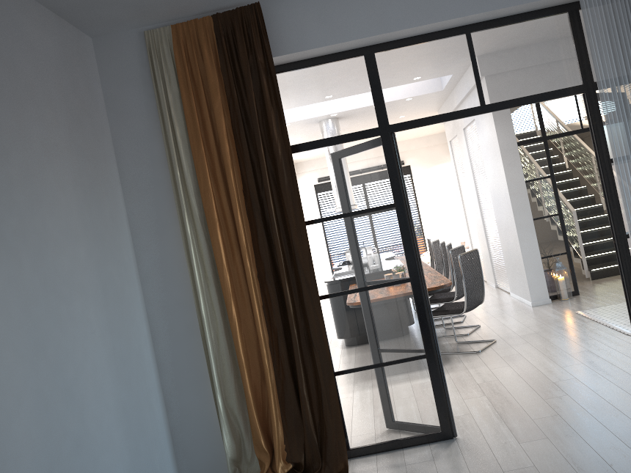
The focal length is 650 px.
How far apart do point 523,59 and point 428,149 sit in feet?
41.3

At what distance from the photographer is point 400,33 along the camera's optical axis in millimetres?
4186

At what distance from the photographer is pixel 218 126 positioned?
13.5 ft

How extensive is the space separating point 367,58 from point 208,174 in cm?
132

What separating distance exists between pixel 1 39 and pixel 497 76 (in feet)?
9.69

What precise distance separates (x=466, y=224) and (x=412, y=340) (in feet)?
27.7

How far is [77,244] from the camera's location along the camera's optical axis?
347 centimetres

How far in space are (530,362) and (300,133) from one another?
3.08m

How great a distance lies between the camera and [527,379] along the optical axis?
533 centimetres

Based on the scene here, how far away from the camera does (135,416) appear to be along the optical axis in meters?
3.78

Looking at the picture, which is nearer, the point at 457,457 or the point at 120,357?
the point at 120,357

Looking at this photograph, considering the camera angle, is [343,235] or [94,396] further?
[343,235]

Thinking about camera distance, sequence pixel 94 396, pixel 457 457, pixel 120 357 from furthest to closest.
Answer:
pixel 457 457 → pixel 120 357 → pixel 94 396

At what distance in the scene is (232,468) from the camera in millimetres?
4170

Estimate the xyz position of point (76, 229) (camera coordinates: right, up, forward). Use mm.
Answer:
(-1263, 40, 3495)

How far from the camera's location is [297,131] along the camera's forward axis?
4.40 m

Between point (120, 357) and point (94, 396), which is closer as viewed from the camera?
point (94, 396)

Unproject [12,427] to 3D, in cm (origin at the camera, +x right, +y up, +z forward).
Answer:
(-117, -74, 259)

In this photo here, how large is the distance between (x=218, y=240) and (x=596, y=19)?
277 centimetres

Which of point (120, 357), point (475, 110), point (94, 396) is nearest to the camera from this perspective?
point (94, 396)

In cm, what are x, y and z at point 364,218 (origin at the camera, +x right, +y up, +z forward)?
(33, 12, 438)

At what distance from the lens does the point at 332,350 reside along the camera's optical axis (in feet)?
14.5

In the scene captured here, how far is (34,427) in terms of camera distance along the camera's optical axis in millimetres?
2746
